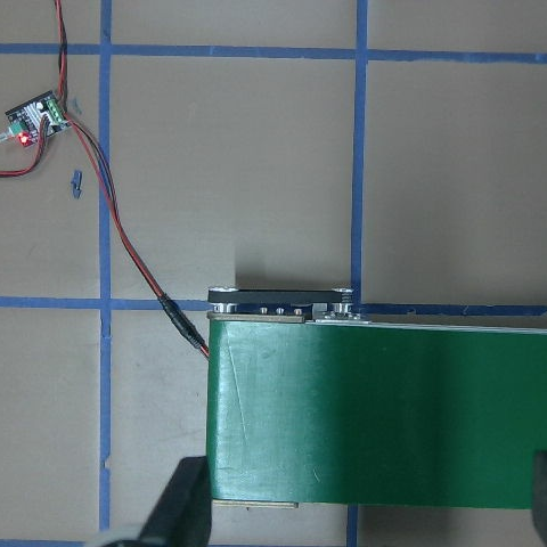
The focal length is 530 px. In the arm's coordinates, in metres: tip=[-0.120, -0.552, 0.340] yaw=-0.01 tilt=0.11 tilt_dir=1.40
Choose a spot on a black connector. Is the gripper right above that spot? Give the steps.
Black connector: pixel (187, 329)
Going straight down, the gripper lands at: (337, 345)
Gap right in the picture ≈ -0.141 m
Gap up in the picture ≈ 0.009 m
Picture right, in the arm's axes = (cos(yaw), sin(yaw)) = (cos(-0.01), sin(-0.01)) = (1.000, -0.010)
Picture up, in the arm's axes = (-sin(yaw), cos(yaw)) = (0.010, 1.000)
Move = gap right × picture right + gap up × picture up = -0.141 × (1.000, -0.010) + 0.009 × (0.010, 1.000) = (-0.141, 0.010) m
Goal = tip + move = (-0.120, -0.552) + (-0.141, 0.010) = (-0.261, -0.542) m
Distance to move = √((-0.141)² + 0.010²) = 0.141 m
Lined up (within 0.02 m)? 0.141 ≥ 0.02, so no
